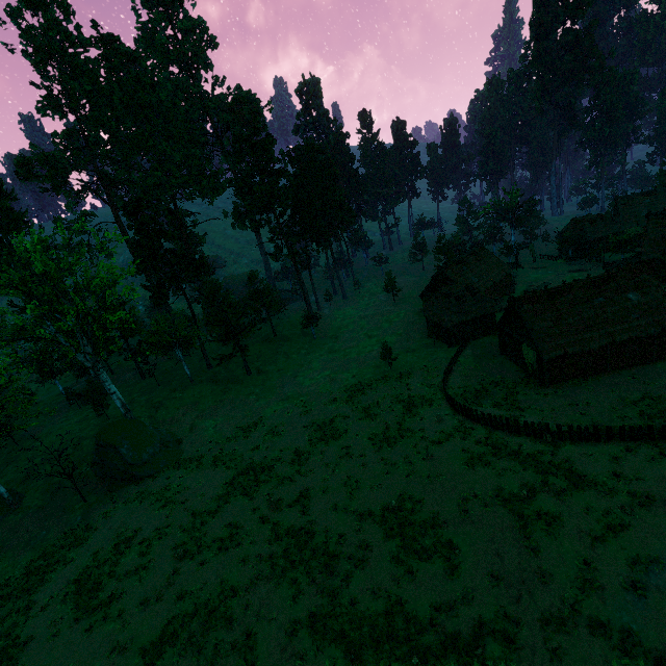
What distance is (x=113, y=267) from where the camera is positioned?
105 ft

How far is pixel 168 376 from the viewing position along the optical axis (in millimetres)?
50188

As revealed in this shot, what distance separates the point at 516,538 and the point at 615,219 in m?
69.0

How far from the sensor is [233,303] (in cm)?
4406

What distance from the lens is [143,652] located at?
677 inches

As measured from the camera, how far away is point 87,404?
48281 millimetres

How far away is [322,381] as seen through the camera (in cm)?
4147

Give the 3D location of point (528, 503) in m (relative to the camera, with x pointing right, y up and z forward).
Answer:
(10.59, -9.24, 18.08)

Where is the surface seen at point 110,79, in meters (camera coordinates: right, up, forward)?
(-33.86, 38.62, 50.75)

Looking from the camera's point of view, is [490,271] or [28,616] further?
[490,271]

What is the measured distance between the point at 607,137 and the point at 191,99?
293 ft

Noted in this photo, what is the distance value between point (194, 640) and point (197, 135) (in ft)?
205

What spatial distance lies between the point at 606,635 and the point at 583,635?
2.58ft

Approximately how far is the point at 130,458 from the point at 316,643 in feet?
83.4

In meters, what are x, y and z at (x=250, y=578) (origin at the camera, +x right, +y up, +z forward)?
(-4.88, -14.45, 19.64)

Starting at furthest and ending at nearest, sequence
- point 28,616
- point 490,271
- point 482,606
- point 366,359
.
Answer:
point 490,271
point 366,359
point 28,616
point 482,606

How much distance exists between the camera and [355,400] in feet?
117

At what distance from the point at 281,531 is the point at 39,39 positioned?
70732 millimetres

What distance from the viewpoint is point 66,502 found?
103 feet

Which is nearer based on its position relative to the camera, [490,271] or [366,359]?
[366,359]

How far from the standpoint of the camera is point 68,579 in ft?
75.0

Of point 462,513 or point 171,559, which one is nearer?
point 462,513

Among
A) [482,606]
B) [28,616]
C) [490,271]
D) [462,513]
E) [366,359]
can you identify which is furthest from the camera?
[490,271]
